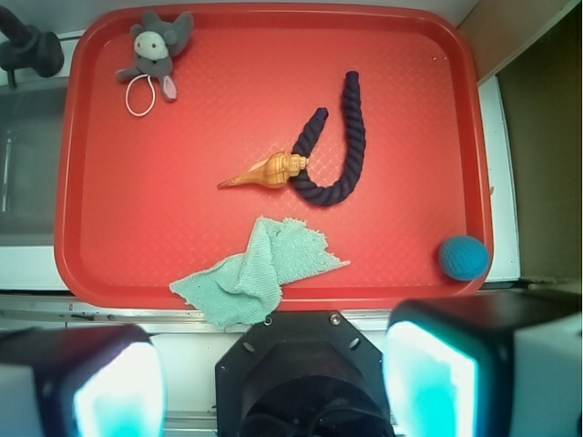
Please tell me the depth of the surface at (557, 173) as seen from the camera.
25.1 centimetres or so.
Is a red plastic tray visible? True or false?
True
